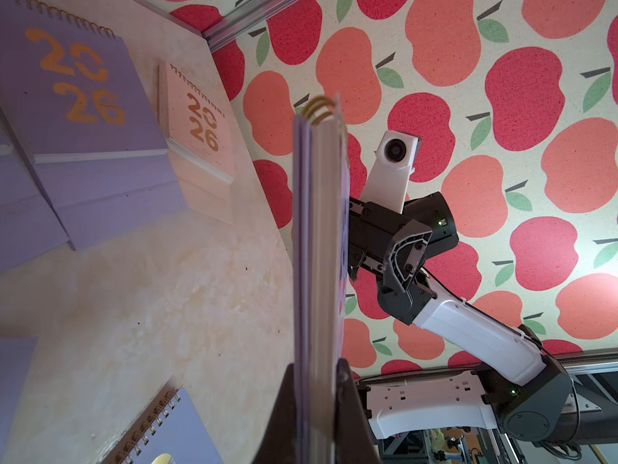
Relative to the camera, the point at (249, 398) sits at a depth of 40.3 cm.
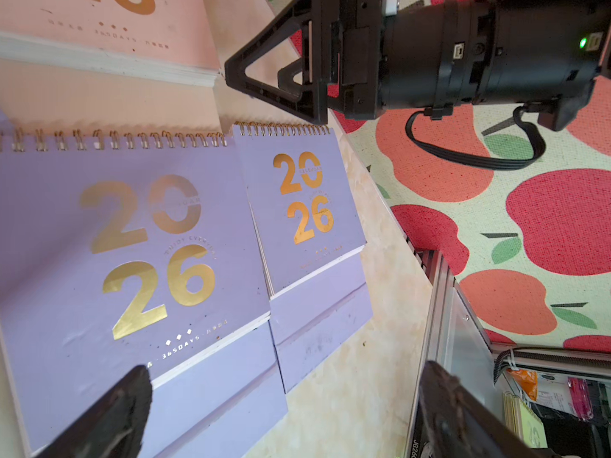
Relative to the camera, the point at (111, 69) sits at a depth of 17.6 cm.
